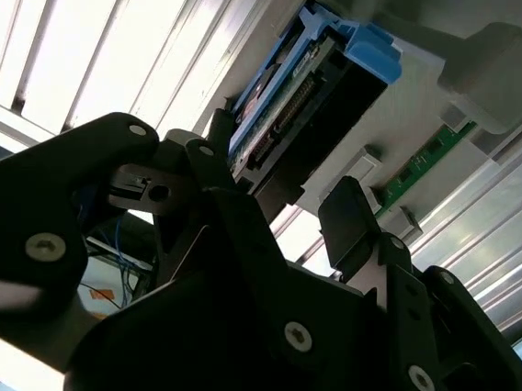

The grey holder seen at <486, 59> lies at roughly 11.8cm from the camera.
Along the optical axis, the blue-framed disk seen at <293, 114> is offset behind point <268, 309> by 5.2cm.
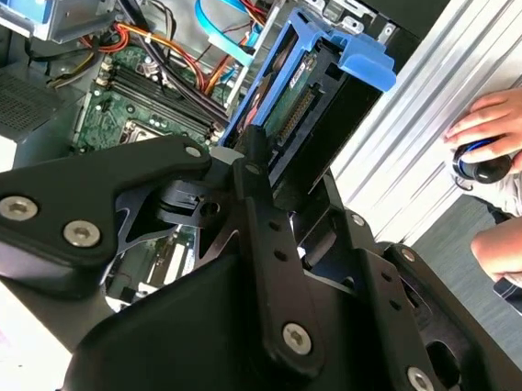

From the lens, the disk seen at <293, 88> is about 13.8cm away.
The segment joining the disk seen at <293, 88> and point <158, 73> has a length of 32.2cm.
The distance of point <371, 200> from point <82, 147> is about 41.2cm.
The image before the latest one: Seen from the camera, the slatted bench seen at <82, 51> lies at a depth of 25.5cm.
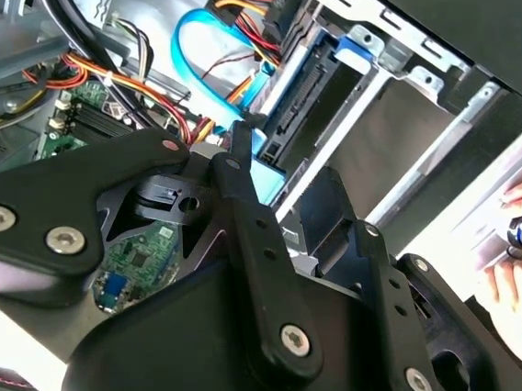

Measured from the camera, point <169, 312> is 6.6cm away.
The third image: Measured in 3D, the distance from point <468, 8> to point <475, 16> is 0.5cm.
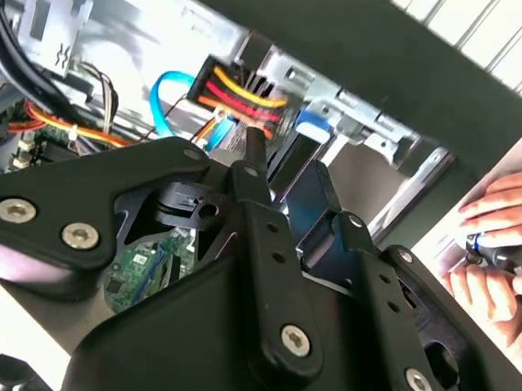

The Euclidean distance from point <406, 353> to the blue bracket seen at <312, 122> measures 11.7cm.
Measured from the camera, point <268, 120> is 17.7cm away.
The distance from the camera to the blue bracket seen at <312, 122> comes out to 17.0cm.
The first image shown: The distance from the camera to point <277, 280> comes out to 7.5cm.
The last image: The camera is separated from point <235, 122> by 23.3cm.
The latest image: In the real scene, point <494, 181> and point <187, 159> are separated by 38.8cm, point to point.
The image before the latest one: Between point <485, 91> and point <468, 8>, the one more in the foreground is point <468, 8>.
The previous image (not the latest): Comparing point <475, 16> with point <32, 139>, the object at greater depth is point <32, 139>.
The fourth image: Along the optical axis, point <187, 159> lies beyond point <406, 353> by 3.3cm.
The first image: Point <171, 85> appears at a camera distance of 26.7cm.
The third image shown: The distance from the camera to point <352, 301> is 9.2cm.
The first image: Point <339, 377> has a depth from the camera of 7.0cm.
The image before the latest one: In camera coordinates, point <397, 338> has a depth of 7.7cm.
